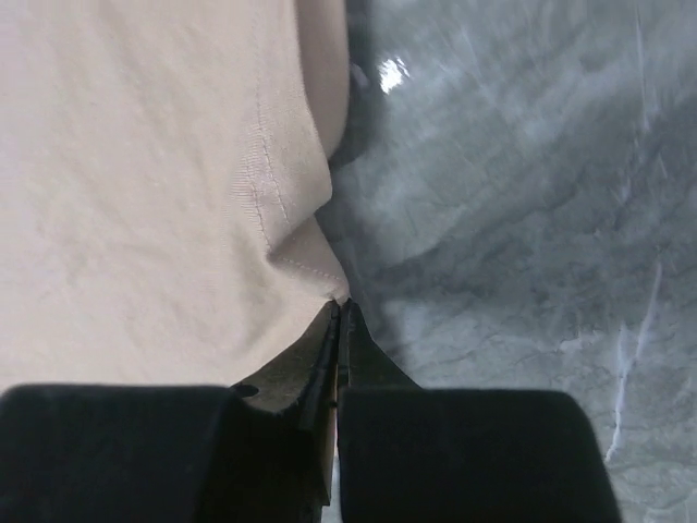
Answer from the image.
What's the depth to the spot at pixel [259, 151]? Tell me briefly. Answer: It's about 5.7 inches away.
How far away does the spot at pixel [192, 457] sit from the point where this was shot? Tell me briefly. Answer: 1.2 inches.
Give me the depth of the spot at pixel [657, 40]. Tell me briefly. Answer: Depth: 3.8 inches.
Work out whether the spot at pixel [672, 25] or the spot at pixel [381, 213] is the more distant one. Tell me briefly. Answer: I think the spot at pixel [381, 213].
Where along the depth axis is the spot at pixel [623, 220], counting from the camera? Tell me briefly. Answer: The depth is 4.6 inches.
Can you tell how far the spot at pixel [195, 38] is from the camera? Tell me briefly. Answer: 5.5 inches, roughly.
How far off is the spot at pixel [192, 457] from the spot at pixel [623, 220]? Tell me briefly. Answer: About 4.8 inches apart.
